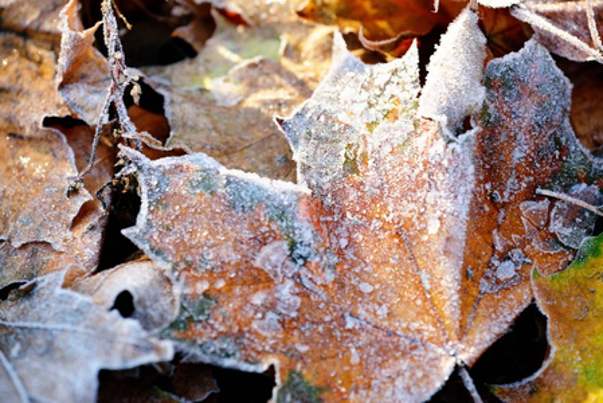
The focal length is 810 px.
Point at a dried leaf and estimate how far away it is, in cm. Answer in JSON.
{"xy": [374, 231], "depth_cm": 17.6}
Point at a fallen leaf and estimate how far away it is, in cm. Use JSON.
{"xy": [243, 92], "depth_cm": 22.4}
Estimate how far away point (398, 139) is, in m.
0.180
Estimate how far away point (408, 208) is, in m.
0.175
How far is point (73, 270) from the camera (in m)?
0.181
